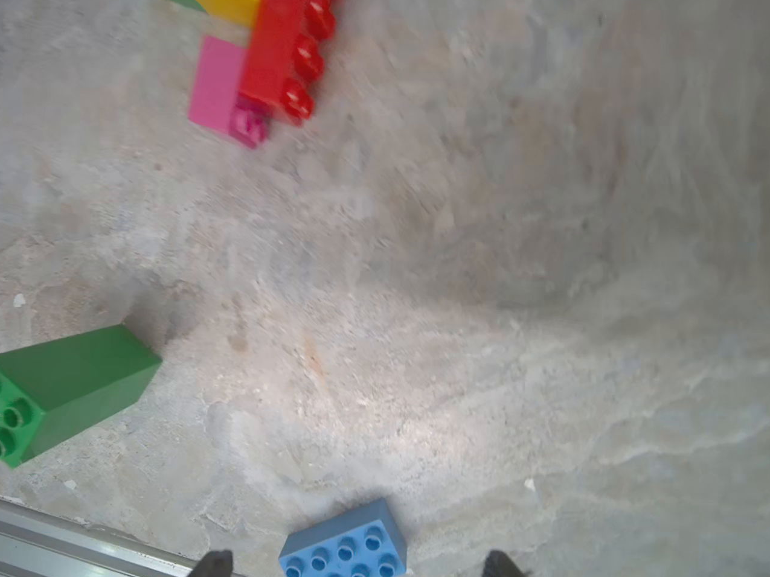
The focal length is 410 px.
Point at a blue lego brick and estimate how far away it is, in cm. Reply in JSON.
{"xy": [343, 554], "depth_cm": 21.8}
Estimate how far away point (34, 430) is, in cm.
16.7
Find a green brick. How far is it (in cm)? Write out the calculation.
Location: (41, 391)
Edges: (33, 345), (80, 432)
Size in pixels = √((80 - 33)² + (432 - 345)²) = 99 px
True size ≈ 4.3 cm
Depth = focal length · true size / size in pixels = 410 · 4.3 / 99 = 17.8 cm
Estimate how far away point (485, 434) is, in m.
0.215
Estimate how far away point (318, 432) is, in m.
0.229
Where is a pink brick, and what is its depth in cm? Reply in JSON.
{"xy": [215, 111], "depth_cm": 17.5}
